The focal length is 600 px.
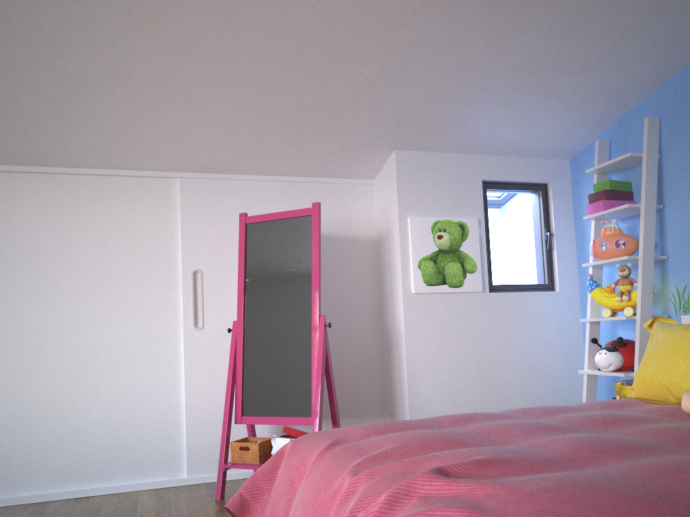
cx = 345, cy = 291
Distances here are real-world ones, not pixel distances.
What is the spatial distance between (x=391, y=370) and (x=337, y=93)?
1620 mm

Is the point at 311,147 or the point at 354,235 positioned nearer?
the point at 311,147

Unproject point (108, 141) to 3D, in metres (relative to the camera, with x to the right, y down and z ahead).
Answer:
(-1.21, -0.77, 3.04)

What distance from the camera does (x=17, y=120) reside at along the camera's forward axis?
110 inches

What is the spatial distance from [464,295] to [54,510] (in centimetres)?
243

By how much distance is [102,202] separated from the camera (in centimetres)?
331

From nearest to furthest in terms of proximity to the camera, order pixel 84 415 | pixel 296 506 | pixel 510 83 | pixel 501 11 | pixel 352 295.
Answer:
pixel 296 506 < pixel 501 11 < pixel 510 83 < pixel 84 415 < pixel 352 295

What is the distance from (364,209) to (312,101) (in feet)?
3.21

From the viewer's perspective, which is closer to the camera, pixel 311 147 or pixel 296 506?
pixel 296 506

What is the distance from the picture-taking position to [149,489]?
3.23 metres

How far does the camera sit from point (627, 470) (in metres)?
1.30

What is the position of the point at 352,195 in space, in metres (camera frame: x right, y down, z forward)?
(0.04, -0.60, 3.74)

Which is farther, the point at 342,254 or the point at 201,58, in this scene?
the point at 342,254

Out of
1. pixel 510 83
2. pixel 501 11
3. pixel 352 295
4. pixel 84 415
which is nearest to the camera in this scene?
pixel 501 11

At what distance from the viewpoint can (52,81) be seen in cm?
257

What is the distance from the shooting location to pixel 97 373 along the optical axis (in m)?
3.23

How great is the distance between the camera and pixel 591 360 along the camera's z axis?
3.31 metres

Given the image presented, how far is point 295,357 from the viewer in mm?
3037

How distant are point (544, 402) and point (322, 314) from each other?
4.75 feet

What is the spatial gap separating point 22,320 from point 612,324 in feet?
10.8

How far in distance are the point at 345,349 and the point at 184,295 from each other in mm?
1001

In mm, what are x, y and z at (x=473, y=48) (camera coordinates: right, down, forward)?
(575, -1089, 2671)

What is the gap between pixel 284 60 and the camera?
8.56 ft
